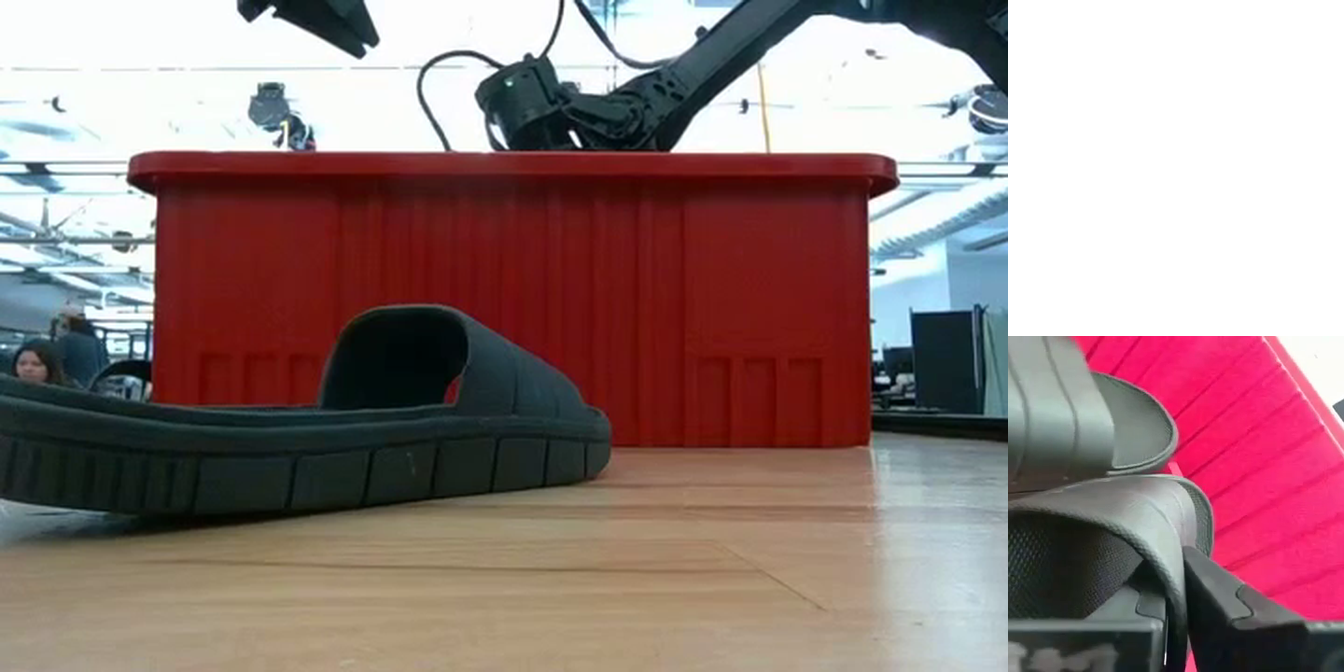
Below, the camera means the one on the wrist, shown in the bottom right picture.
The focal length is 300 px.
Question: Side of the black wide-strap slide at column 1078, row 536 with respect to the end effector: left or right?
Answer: That's left.

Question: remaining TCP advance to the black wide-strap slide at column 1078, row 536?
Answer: About 0.012 meters.

